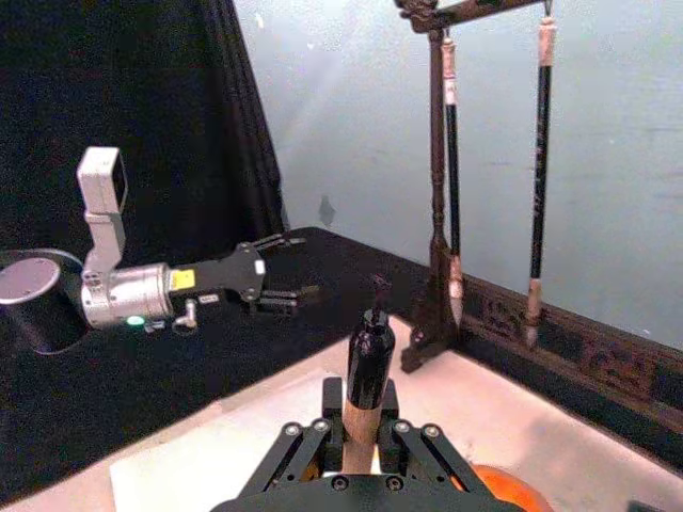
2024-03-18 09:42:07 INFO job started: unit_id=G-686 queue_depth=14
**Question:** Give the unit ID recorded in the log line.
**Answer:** G-686

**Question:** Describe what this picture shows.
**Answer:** A robot gripper holds a black and tan object over a table, with brushes hanging from a wooden rack on the right and another robot arm on the left in front of a black curtain.

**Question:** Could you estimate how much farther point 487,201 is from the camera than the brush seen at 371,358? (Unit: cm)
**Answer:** 40.6 centimetres

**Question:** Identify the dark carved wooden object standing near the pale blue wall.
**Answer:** It is a wooden rack for hanging brushes.

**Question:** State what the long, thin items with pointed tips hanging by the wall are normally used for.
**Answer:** Calligraphy or ink painting

